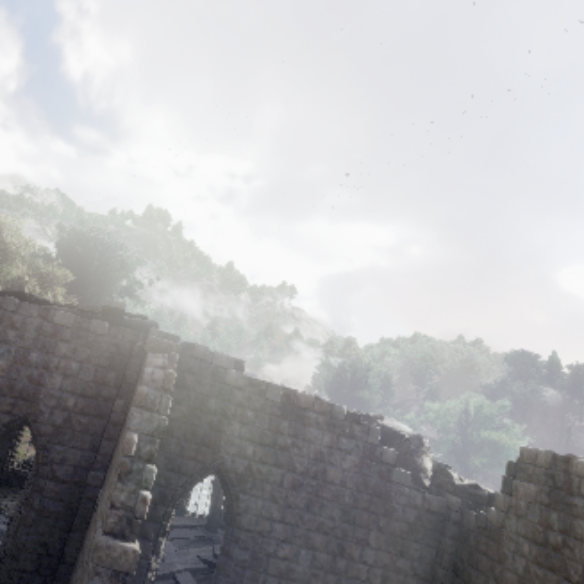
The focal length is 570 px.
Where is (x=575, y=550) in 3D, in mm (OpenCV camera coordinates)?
(5642, 5147, 14085)

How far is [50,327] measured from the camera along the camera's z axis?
49.9 ft

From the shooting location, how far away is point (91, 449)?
1519cm

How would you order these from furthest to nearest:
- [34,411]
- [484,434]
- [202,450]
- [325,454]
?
[484,434], [325,454], [202,450], [34,411]

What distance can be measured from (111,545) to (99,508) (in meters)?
2.39

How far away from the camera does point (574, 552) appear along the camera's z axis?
14.1 m

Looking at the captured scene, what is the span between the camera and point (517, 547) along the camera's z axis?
1568cm

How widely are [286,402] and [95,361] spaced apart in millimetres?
5477

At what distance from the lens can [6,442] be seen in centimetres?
2300

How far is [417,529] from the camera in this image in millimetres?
17823

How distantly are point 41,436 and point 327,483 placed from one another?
7.80 m

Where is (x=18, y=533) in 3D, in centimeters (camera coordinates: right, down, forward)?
(-688, 591, 1449)

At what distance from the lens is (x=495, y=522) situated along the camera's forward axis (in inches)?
650

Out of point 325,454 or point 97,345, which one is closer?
point 97,345

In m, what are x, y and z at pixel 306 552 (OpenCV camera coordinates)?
(0.16, 6.71, 16.80)

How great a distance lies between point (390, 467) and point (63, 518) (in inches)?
353

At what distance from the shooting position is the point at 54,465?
14856 mm

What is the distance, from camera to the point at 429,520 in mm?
17970

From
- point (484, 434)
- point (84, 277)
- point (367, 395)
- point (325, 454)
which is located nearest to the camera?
point (325, 454)

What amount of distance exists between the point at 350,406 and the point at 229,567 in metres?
70.9

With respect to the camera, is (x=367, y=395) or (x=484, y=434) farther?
(x=367, y=395)

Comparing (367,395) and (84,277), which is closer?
(84,277)

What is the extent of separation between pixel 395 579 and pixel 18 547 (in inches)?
390
